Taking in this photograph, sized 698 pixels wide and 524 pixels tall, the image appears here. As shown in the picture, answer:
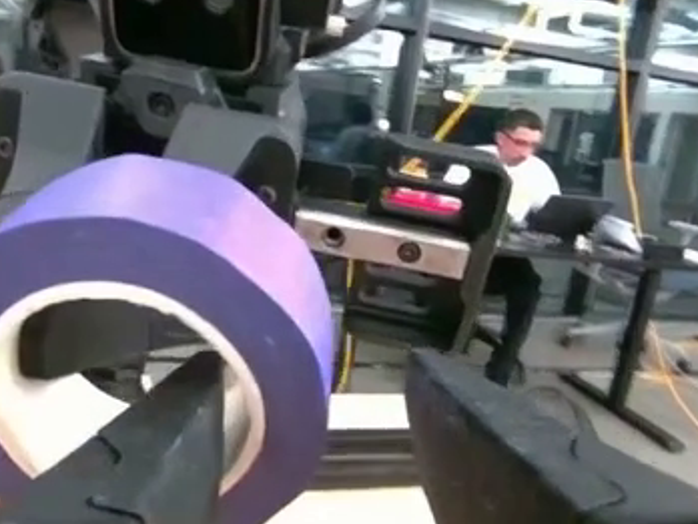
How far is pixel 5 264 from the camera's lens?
0.082 m

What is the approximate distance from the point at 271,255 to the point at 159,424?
28 millimetres

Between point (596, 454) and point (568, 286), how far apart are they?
4.150 meters

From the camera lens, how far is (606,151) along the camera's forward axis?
13.045ft

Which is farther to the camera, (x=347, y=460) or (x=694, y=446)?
(x=694, y=446)

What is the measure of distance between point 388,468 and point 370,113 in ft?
10.212

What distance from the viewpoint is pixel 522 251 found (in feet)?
7.789

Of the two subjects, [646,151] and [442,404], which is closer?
[442,404]

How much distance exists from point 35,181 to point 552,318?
4093mm

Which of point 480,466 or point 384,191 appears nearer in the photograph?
point 480,466

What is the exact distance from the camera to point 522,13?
3660 millimetres

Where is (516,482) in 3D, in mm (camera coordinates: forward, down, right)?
(73, 24, 18)

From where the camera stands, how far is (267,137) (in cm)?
15.1

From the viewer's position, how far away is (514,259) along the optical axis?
2893 mm

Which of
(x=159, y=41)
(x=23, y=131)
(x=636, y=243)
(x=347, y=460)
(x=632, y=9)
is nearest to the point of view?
(x=23, y=131)

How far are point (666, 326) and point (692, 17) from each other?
1.822 m

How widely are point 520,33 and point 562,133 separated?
24.38 inches

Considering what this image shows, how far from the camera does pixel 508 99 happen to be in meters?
3.756

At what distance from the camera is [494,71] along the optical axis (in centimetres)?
368.4

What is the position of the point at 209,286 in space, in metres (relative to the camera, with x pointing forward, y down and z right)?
(0.082, 0.003, -0.018)

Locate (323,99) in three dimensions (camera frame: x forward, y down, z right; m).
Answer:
(3.464, -0.858, -0.143)

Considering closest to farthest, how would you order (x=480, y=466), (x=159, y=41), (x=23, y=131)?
(x=480, y=466), (x=23, y=131), (x=159, y=41)

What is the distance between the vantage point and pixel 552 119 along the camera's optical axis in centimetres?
384.9
